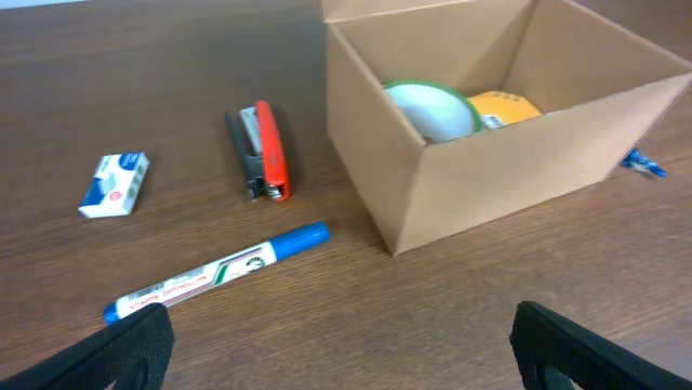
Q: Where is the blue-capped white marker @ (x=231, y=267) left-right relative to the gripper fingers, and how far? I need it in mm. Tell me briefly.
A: That's 71 millimeters left.
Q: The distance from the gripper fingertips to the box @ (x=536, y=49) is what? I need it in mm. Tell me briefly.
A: Roughly 314 millimeters.
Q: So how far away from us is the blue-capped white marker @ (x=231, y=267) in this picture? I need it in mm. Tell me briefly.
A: The blue-capped white marker @ (x=231, y=267) sits about 217 millimeters away.
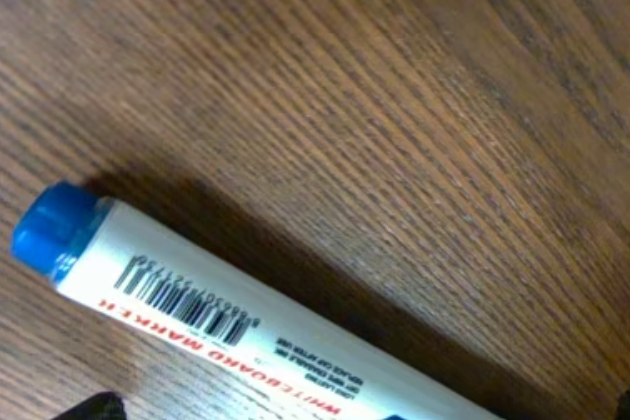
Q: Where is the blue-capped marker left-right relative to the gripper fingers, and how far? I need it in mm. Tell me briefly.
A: That's 36 millimeters left.
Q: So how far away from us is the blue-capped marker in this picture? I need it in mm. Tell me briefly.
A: The blue-capped marker sits about 77 millimeters away.
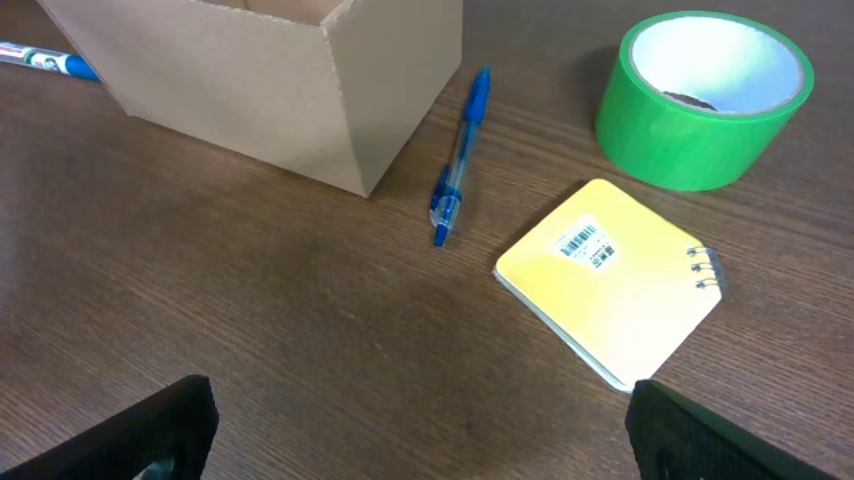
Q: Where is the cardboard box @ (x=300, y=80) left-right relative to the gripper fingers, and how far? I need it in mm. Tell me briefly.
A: That's 54 millimeters left.
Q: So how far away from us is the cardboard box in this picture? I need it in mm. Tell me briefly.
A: The cardboard box sits about 187 millimeters away.
